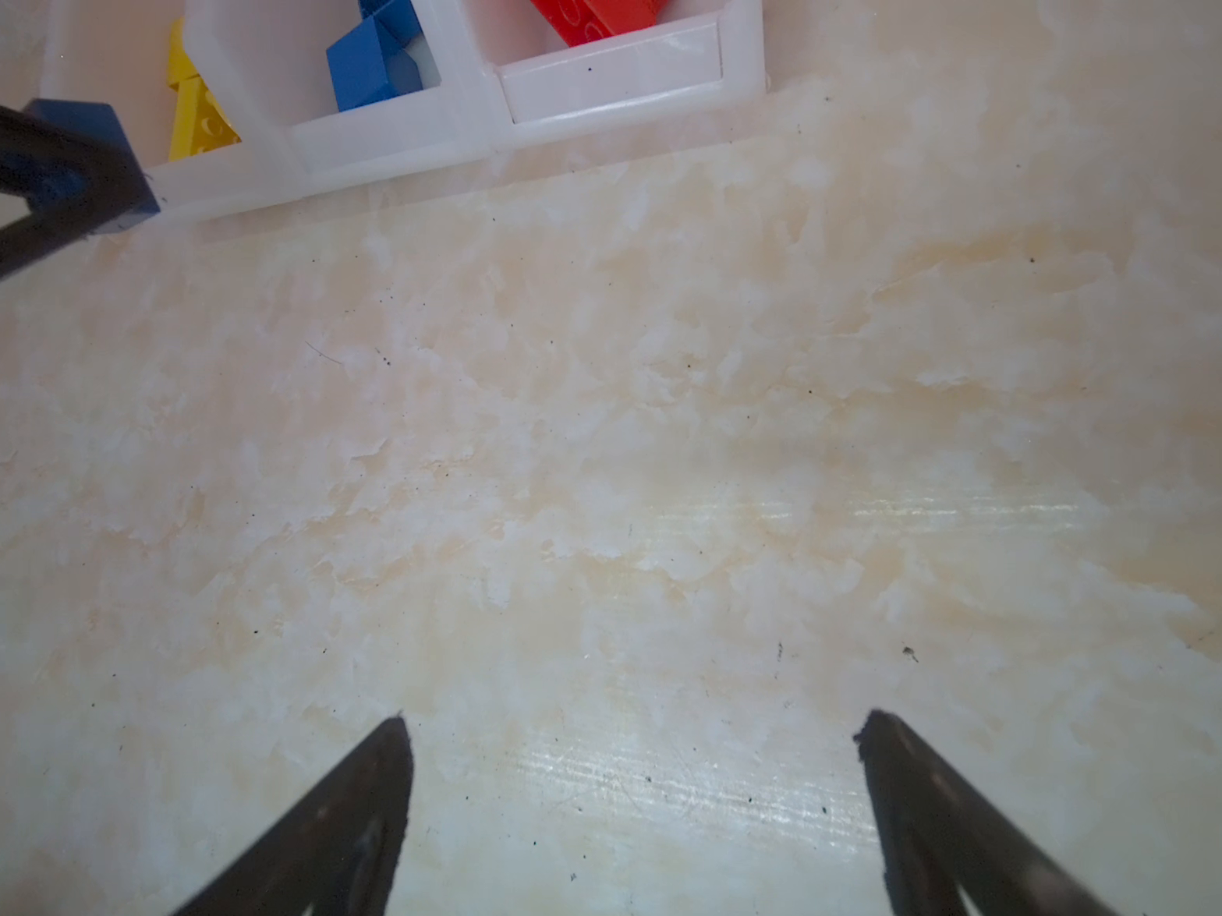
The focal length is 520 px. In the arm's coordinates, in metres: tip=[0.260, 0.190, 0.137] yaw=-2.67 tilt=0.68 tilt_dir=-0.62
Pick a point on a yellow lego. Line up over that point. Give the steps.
Yellow lego: at (200, 125)
Going straight down, the gripper lands at: (738, 618)
Gap right in the image ≈ -0.296 m
Gap up in the image ≈ 0.249 m
Image right, in the arm's axes = (cos(yaw), sin(yaw)) = (cos(-2.67), sin(-2.67)) = (-0.891, -0.454)
Image up, in the arm's axes = (-sin(yaw), cos(yaw)) = (0.454, -0.891)
Move = gap right × image right + gap up × image up = -0.296 × (-0.891, -0.454) + 0.249 × (0.454, -0.891) = (0.377, -0.087) m
Target = tip + move = (0.260, 0.190) + (0.377, -0.087) = (0.637, 0.103) m
Distance to move = √(0.377² + (-0.087)²) = 0.387 m
Lined up before the move (within 0.02 m)? 0.387 ≥ 0.02, so no
